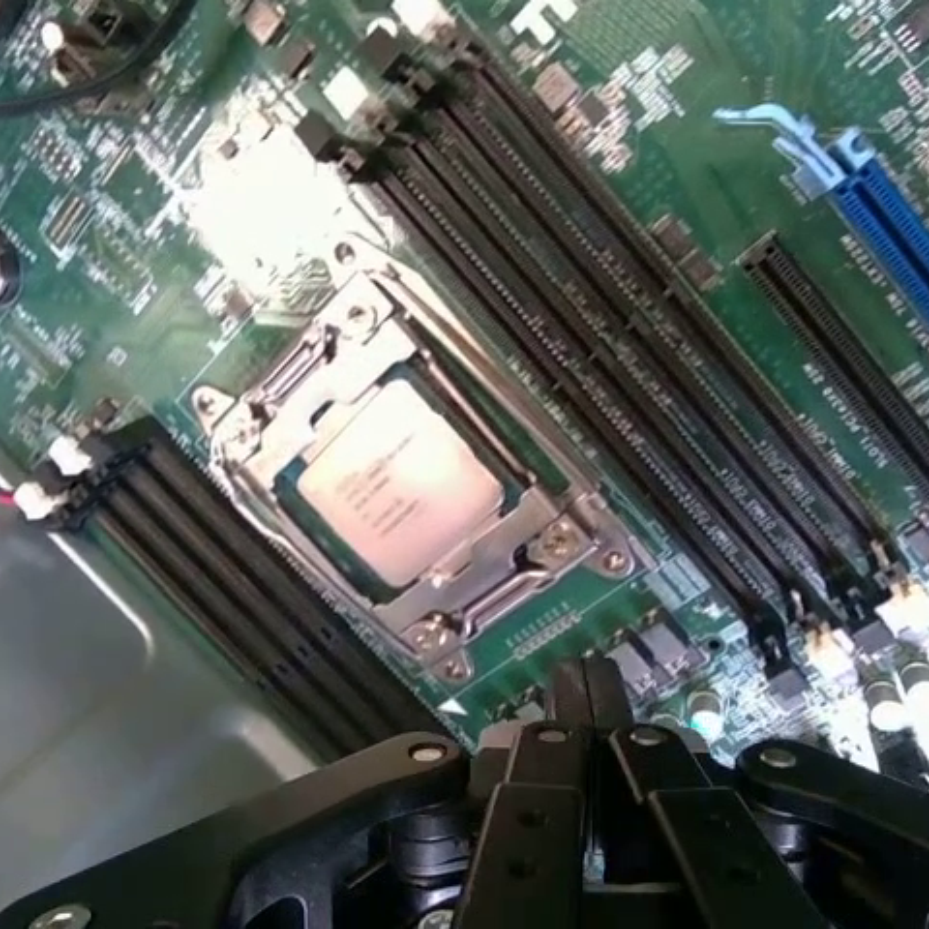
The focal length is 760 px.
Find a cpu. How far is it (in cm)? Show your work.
Location: (399, 480)
Edges: (344, 428), (458, 547)
Apparent span = sqrt((458 - 344)^2 + (547 - 428)^2) = 165 px
True span: about 3.9 cm
Depth = focal length * true span / apparent span = 760 * 3.9 / 165 = 18.0 cm
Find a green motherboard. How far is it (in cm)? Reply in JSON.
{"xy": [680, 134], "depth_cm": 15.0}
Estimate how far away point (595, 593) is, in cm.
19.0
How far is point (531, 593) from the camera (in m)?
0.188
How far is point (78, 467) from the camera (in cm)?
19.2
